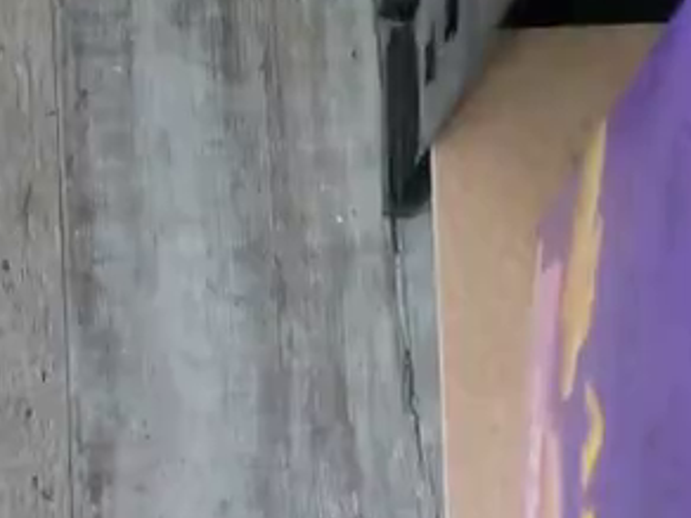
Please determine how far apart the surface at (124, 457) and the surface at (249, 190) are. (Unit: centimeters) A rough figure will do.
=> Roughly 8 cm.
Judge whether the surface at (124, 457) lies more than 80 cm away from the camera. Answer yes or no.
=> No.
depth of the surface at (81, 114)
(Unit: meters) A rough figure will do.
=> About 0.38 m from the camera.
